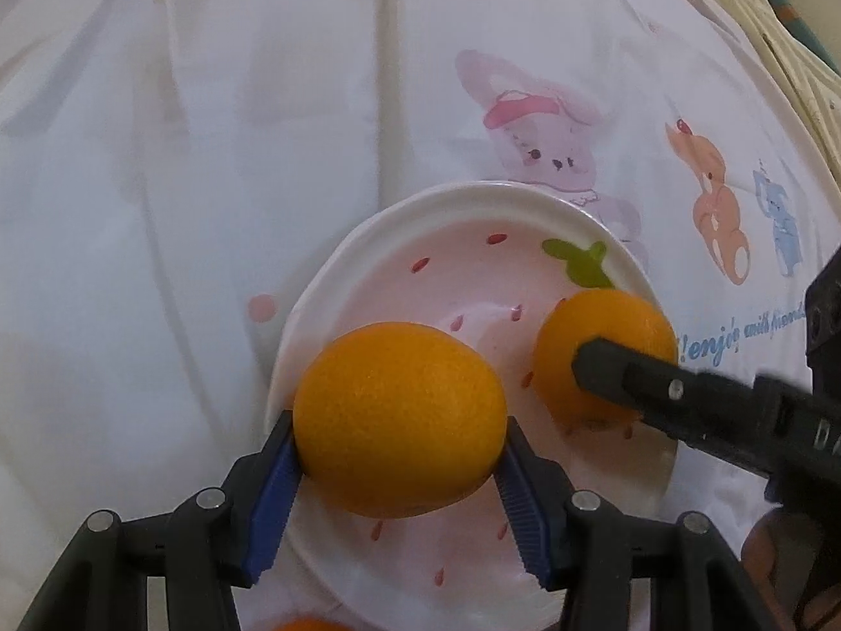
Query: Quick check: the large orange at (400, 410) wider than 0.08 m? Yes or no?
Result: No
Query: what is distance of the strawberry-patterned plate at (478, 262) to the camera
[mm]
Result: 167 mm
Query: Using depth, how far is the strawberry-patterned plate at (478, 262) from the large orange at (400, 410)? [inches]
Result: 3.8 in
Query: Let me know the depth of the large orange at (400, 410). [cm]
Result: 8.9 cm
